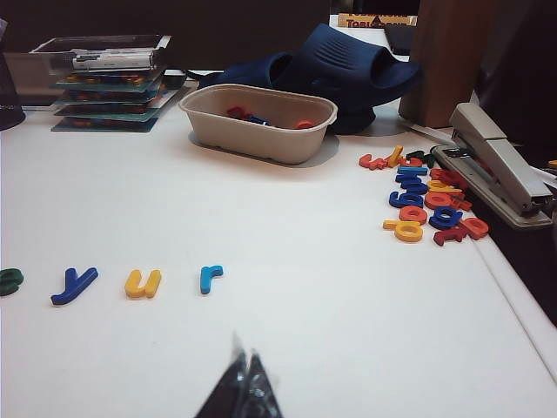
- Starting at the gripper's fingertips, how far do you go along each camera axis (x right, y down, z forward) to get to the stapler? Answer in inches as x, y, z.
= (8.4, -3.0, 10.9)
